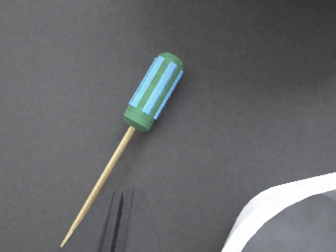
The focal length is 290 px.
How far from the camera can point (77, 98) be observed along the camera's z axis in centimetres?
19.2

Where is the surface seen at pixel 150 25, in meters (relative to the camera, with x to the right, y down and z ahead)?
(-0.011, -0.067, 0.189)

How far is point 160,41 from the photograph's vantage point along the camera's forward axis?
0.184 m

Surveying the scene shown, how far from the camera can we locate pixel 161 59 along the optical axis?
161mm

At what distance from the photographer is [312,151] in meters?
0.148

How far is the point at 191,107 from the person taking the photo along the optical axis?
169 mm

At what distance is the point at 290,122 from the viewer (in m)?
0.153

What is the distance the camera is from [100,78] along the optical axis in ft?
0.623

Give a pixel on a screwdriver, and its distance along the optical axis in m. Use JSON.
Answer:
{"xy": [140, 115], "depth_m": 0.159}

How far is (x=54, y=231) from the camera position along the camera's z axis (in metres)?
0.176

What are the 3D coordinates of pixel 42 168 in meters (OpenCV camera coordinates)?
(-0.079, 0.026, 0.187)
